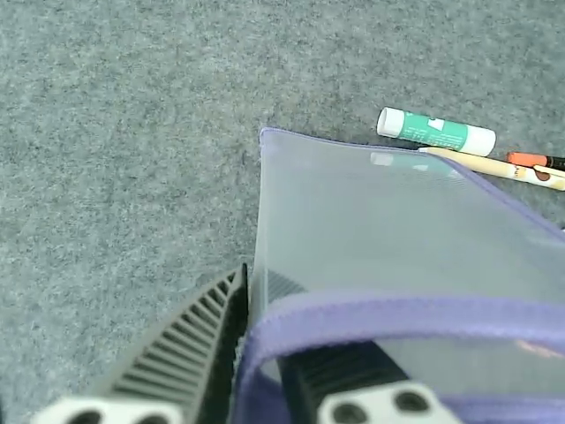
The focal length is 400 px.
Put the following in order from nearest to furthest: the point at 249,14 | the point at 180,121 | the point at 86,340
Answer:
1. the point at 86,340
2. the point at 180,121
3. the point at 249,14

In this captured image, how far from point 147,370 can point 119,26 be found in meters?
0.273

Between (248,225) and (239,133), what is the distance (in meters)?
0.066

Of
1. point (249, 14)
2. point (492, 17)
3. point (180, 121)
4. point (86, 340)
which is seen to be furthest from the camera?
point (492, 17)

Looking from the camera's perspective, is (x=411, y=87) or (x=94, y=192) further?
(x=411, y=87)

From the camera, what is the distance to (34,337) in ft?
0.782

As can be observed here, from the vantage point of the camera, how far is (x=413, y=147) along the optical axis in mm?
295

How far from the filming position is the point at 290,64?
0.970ft

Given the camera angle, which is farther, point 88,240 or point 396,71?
point 396,71

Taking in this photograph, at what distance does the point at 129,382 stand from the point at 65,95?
248 millimetres

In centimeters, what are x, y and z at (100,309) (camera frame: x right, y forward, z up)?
(-11.1, 24.6, -6.0)

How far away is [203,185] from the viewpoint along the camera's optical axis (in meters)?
0.270

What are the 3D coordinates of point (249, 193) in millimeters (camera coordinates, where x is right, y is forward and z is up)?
(-22, 272, 13)

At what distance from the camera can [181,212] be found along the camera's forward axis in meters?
0.264

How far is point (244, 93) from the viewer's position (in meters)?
0.287

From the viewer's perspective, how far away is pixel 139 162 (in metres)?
0.267

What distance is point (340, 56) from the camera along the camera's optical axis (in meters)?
0.302

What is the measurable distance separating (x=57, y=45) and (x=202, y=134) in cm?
11.7

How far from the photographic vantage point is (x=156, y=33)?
0.287 metres

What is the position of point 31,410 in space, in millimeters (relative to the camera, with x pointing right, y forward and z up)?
(-145, 231, -115)

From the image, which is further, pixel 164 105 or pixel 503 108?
pixel 503 108

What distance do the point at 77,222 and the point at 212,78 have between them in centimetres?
13.4

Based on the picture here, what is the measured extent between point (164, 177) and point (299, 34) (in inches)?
5.84
